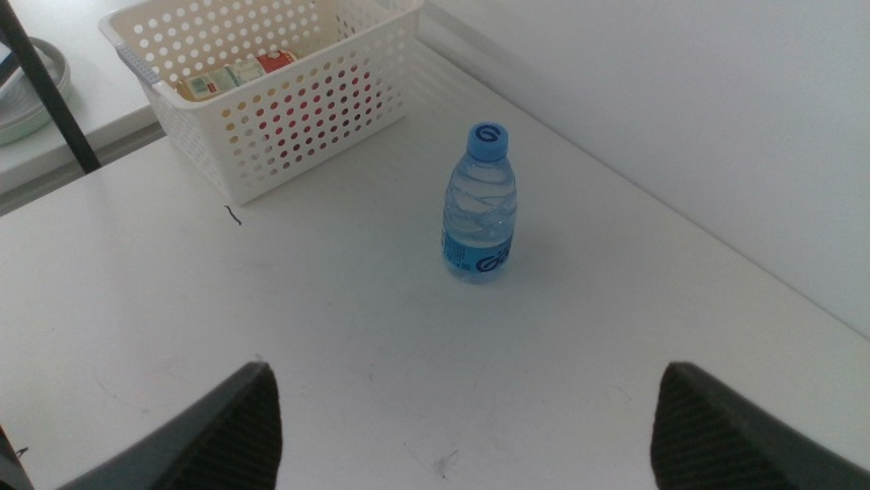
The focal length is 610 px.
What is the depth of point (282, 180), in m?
0.661
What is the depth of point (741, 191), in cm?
59.0
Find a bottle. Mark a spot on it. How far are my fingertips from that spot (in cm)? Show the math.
Where the fingertips would meet: pixel (469, 408), depth: about 11.9 cm
Bottle: pixel (479, 204), depth: about 50.4 cm
Ahead = object depth - fingertip depth = 50.4 - 11.9 = 38.5 cm
Right of the fingertips: about 3.0 cm
Down from the fingertips: about -6.4 cm
Straight-line distance = sqrt(ahead^2 + right^2 + down^2) = sqrt(38.5^2 + 3.0^2 + (-6.4)^2) = 39.1 cm
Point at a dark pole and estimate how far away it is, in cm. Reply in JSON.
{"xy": [49, 101], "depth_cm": 59.9}
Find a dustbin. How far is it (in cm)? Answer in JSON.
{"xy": [294, 129], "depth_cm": 61.9}
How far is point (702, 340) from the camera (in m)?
0.573
